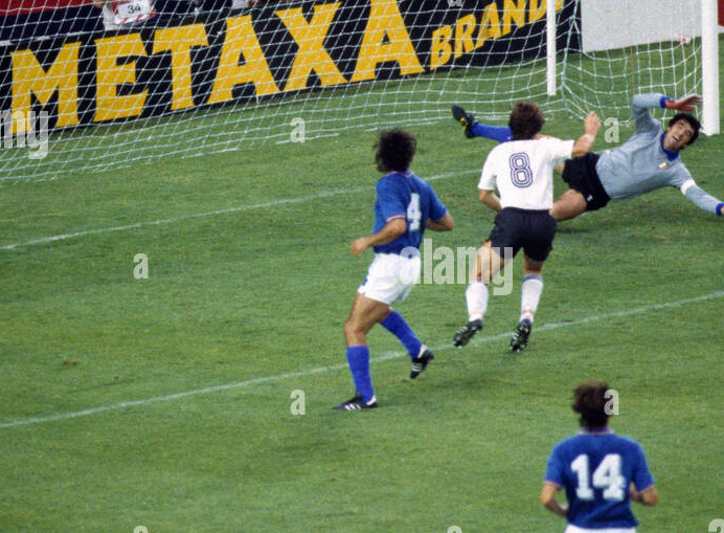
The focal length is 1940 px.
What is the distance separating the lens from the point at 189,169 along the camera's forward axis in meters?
21.5

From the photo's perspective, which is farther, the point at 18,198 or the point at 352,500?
the point at 18,198

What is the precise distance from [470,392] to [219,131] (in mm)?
9260

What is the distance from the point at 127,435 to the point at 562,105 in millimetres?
10601

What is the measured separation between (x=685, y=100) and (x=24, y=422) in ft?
20.9

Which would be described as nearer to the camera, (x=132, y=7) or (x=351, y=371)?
(x=351, y=371)

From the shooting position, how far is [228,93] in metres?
23.1

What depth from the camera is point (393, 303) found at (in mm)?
13917

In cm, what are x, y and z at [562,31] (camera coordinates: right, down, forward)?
(251, -294, 2427)

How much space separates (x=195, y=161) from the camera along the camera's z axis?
21.8m

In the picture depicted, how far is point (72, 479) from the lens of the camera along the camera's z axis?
41.4 feet

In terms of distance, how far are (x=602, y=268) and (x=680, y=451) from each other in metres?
4.77

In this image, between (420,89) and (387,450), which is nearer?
(387,450)

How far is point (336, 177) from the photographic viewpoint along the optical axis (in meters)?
20.6

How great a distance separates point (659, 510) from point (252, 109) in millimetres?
12376

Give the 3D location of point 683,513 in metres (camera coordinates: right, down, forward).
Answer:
(1.94, 1.49, 11.59)

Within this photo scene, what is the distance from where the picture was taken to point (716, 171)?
2008 cm

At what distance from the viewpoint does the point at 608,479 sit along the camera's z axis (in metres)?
9.03

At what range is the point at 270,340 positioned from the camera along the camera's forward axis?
51.0 feet

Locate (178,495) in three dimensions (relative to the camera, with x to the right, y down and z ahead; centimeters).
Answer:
(-116, 144, 1223)

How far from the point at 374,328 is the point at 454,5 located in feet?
26.7
